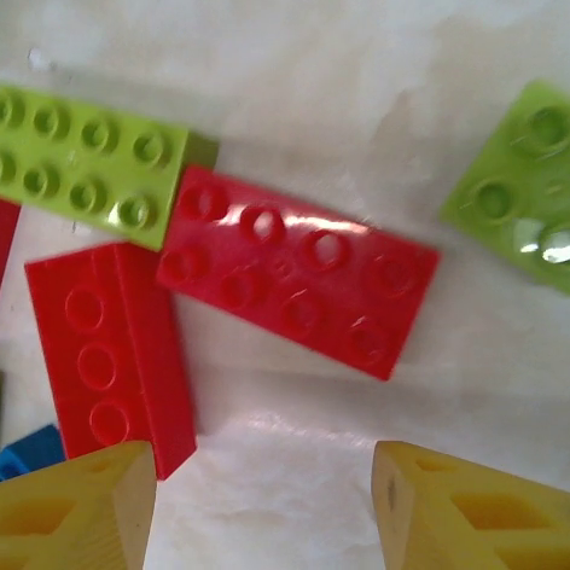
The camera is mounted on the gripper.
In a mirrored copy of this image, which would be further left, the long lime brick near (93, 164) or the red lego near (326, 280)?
the red lego
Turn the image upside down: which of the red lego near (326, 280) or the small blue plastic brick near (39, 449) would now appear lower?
the red lego
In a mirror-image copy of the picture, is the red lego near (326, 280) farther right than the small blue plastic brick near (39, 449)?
no
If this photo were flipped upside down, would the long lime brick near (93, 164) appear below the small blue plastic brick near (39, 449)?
yes
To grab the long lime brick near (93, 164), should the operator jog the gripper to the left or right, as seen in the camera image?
left
